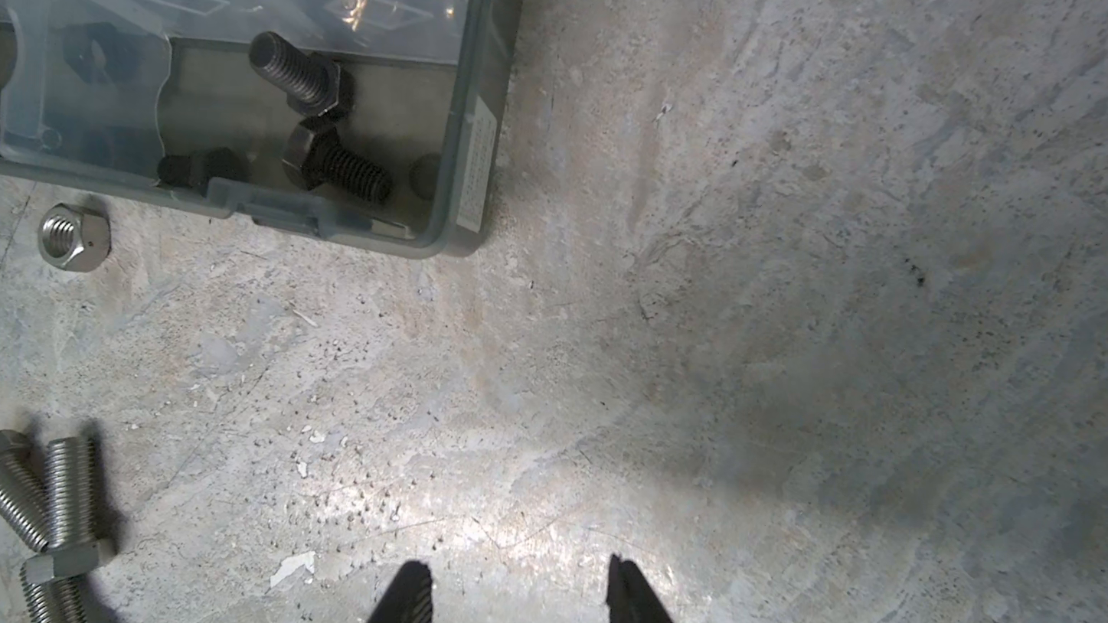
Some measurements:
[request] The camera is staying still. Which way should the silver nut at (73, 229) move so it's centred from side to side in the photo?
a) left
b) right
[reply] b) right
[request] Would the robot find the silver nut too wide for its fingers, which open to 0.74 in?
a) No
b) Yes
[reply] b) Yes
